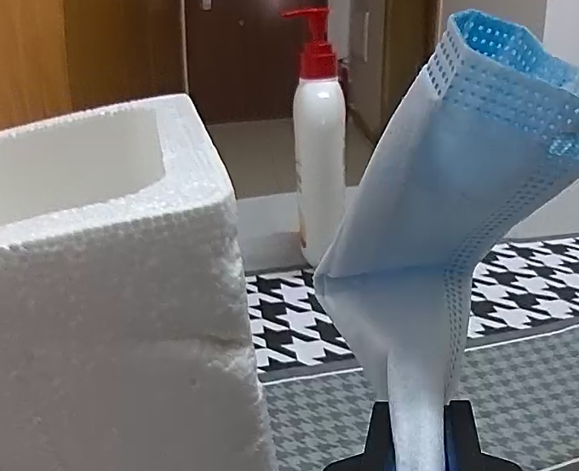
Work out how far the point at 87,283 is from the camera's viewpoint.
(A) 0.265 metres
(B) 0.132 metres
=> B
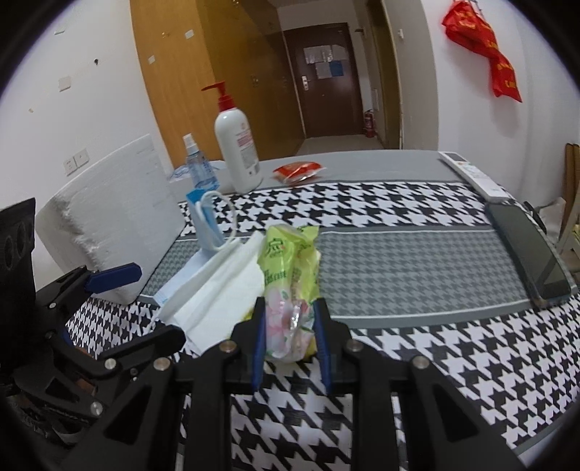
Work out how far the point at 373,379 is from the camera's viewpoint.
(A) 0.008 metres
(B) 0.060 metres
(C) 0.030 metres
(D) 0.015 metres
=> B
